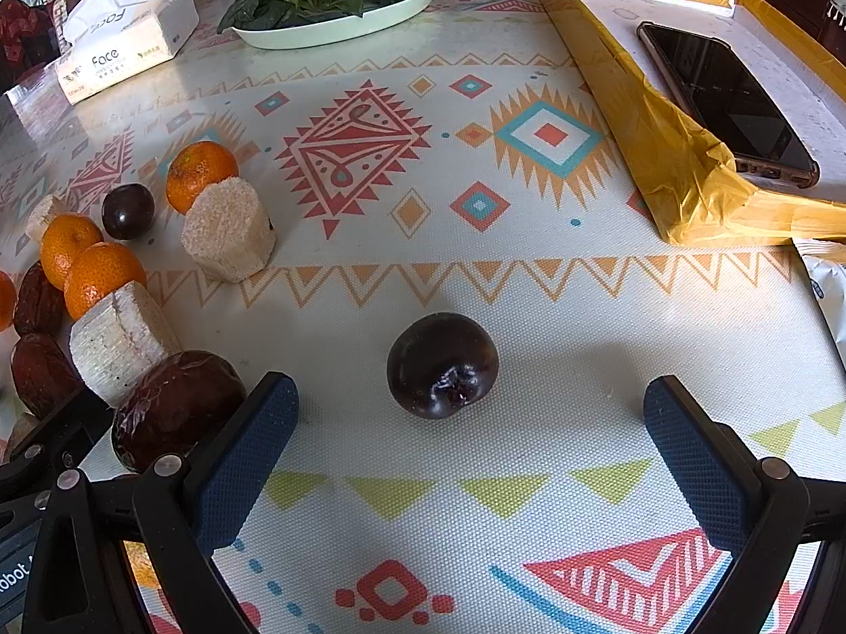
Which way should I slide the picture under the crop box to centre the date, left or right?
right
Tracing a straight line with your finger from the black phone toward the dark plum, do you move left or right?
left
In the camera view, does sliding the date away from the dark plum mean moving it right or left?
left
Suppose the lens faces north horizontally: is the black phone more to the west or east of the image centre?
east
